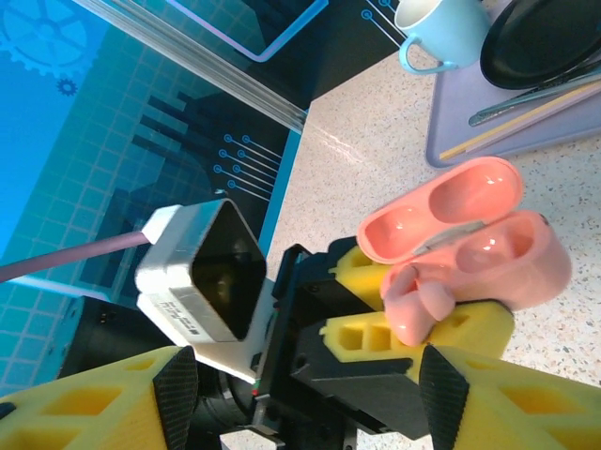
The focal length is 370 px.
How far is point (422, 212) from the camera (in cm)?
13.0
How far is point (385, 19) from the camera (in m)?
0.573
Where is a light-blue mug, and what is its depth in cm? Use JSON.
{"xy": [436, 27], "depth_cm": 41.8}
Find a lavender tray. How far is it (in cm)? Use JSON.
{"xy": [458, 98], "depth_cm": 46.4}
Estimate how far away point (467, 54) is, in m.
0.453
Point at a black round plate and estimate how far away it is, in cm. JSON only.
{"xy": [544, 42], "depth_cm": 38.3}
